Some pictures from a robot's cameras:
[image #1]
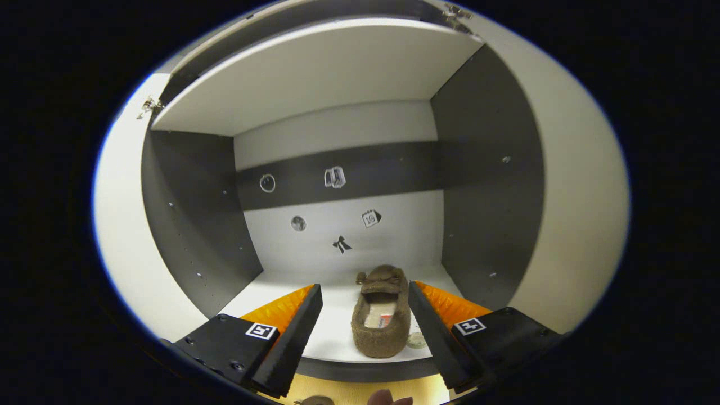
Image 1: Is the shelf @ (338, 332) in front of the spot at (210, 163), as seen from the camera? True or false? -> true
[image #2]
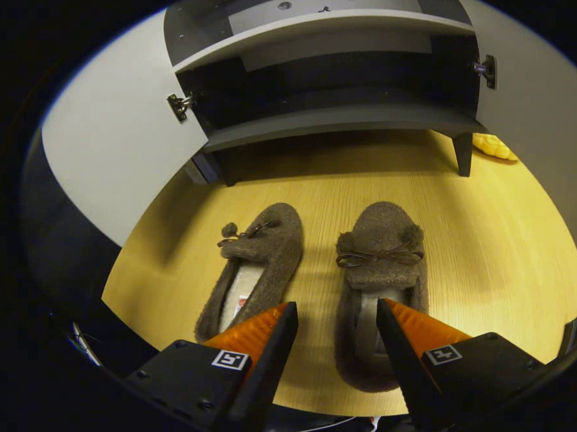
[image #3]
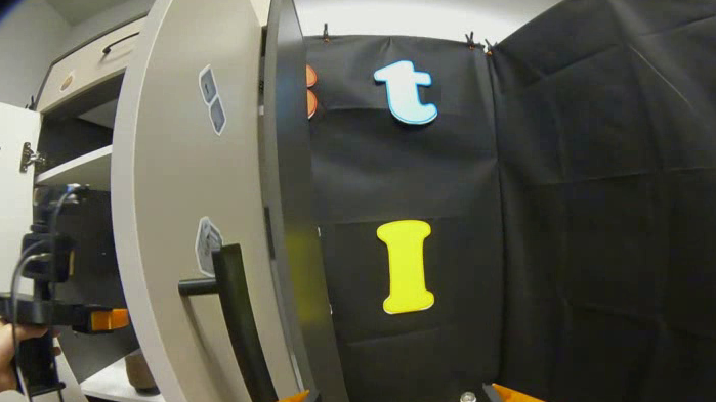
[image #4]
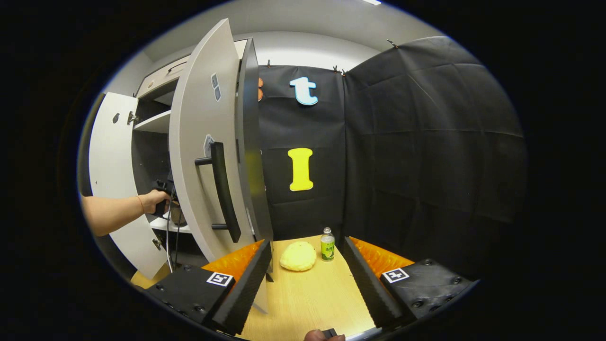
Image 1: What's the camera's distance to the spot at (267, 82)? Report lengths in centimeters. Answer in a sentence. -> I'd estimate 17.3 centimeters.
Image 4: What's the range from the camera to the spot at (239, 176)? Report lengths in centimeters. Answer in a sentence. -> It's roughly 36.8 centimeters from the lens.
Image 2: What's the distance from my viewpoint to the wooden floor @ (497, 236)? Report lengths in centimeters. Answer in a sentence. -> The wooden floor @ (497, 236) sits about 17.2 centimeters away.
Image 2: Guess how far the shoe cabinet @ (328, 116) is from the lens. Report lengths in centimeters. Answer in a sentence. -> The shoe cabinet @ (328, 116) sits about 27.6 centimeters away.
